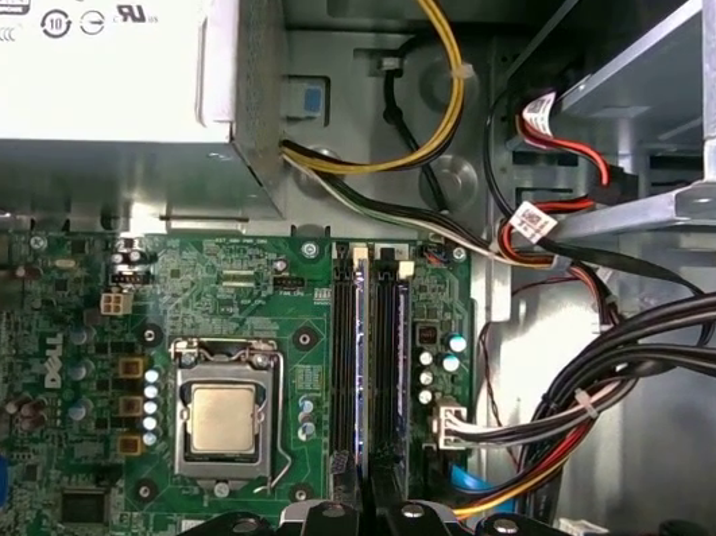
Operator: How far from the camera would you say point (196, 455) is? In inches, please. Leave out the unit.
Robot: 9.8
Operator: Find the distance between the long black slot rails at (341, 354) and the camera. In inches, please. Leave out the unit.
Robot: 9.9
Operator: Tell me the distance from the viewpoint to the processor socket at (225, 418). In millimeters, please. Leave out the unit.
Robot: 249
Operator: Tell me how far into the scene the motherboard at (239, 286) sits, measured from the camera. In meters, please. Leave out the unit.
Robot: 0.257
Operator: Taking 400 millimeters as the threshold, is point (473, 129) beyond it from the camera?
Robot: No
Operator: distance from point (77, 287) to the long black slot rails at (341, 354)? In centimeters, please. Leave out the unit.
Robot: 13.3
